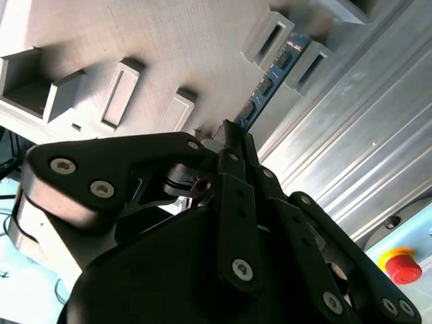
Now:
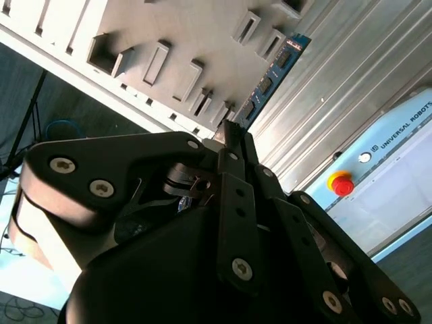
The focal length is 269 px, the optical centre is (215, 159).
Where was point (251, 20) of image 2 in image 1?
[277, 27]
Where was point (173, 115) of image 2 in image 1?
hidden
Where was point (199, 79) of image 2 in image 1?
[191, 116]
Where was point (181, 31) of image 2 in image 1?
[160, 44]
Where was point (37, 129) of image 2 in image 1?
[15, 145]
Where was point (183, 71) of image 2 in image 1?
[164, 106]
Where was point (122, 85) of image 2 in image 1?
[73, 125]
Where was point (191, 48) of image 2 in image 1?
[176, 70]
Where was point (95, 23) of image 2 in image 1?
[19, 32]
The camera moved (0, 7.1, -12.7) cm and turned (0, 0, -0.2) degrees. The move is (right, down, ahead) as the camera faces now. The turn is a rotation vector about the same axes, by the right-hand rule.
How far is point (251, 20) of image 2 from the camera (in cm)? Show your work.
In image 1: (277, 27)
Lens distortion: small
Without the rotation = (277, 27) rotated by (0, 0, 0.2) degrees = (277, 27)
Disparity in x = 277 − 251 = 26 px
Pixels from centre = 277 − 215 = 62 px
Depth = (focal length × move right − pixels from centre × move ahead) ÷ disparity = (269 × 0 − 62 × (-12.7)) ÷ 26 = (0 − (-787.4)) ÷ 26 = 787.4 ÷ 26 = 30.3 cm
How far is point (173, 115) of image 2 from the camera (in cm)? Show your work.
In image 1: hidden, so can't triangulate
Estimated depth ≈ 39.5 cm
